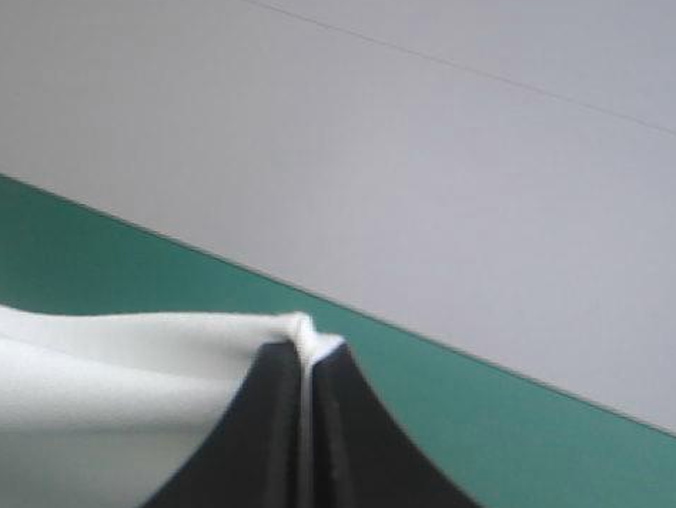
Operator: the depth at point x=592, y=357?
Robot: 0.603 m
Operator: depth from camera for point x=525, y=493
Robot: 0.521 m
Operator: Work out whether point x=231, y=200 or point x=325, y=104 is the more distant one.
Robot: point x=325, y=104
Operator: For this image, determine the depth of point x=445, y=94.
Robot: 0.794 m
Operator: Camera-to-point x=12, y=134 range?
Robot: 0.640 m
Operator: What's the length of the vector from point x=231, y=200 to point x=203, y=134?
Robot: 0.091 m
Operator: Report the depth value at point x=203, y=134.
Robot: 0.684 m
